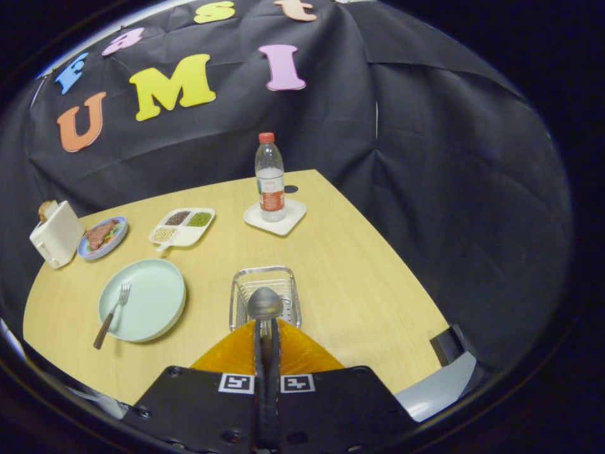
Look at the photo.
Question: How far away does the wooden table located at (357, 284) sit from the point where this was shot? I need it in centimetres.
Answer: 32.8cm.

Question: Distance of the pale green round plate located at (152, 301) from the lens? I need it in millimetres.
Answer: 267mm.

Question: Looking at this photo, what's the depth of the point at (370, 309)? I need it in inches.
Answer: 11.1in.

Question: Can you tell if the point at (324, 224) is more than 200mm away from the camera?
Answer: Yes.

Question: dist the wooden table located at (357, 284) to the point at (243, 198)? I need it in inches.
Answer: 17.1in.

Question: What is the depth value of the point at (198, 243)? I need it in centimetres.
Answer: 42.1cm.

